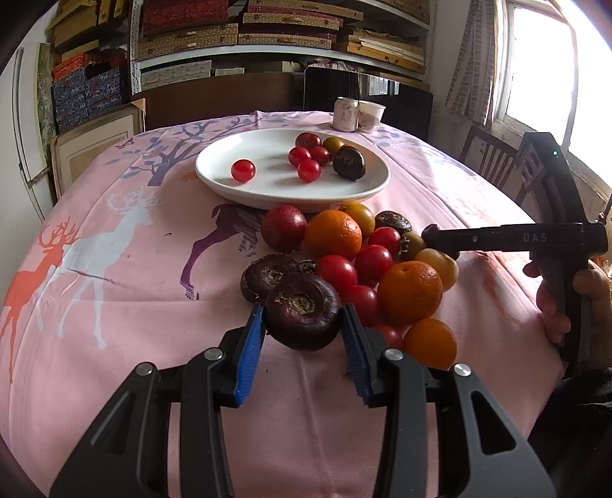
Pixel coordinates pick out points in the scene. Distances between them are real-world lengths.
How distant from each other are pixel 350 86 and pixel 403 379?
4.670ft

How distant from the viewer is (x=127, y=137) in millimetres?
845

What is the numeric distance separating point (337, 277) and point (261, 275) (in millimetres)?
51

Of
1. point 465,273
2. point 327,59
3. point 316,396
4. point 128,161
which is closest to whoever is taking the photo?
point 316,396

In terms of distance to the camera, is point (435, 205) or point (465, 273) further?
point (435, 205)

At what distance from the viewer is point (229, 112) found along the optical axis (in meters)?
1.050

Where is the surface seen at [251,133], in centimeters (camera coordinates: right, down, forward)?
(-8.8, -20.2, 35.8)

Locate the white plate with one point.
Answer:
[230,184]

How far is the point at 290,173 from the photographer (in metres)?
0.307

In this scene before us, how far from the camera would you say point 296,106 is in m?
1.143

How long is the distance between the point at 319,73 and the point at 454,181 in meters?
1.041

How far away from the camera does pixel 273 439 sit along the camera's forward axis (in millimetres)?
95

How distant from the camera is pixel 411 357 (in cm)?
7.3

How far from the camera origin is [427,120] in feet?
4.299

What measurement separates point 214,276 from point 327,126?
1.779 feet

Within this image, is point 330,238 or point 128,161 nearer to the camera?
point 330,238

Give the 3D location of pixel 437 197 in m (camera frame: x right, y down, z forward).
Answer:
(0.205, -0.083, 0.310)

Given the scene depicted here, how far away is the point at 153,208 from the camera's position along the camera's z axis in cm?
24.0

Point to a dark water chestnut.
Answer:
(303, 311)
